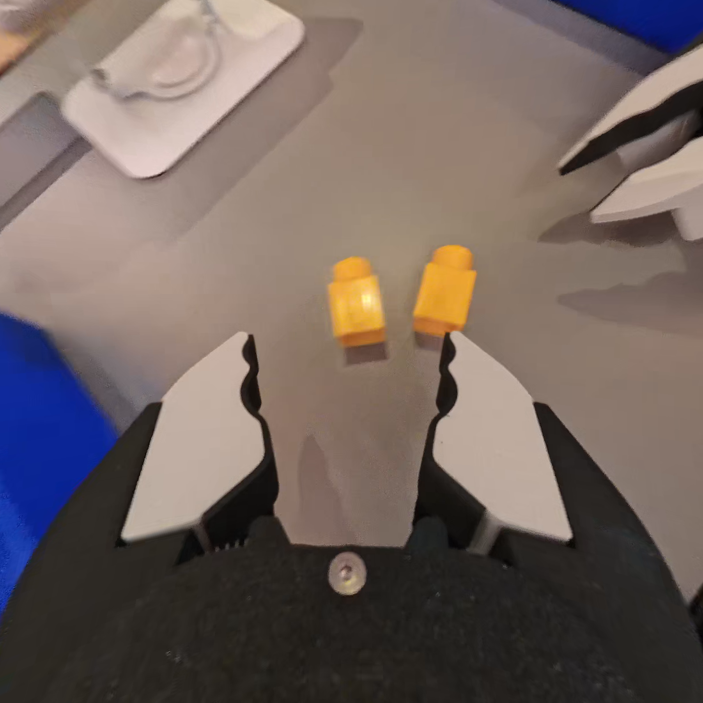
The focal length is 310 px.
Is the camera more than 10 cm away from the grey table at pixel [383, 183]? yes
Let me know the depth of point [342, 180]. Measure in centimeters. 26.7 cm
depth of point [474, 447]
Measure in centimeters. 7.4 cm
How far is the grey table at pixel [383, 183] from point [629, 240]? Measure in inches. 7.3 in
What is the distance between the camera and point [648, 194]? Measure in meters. 0.153 m
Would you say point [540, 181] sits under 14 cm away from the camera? no
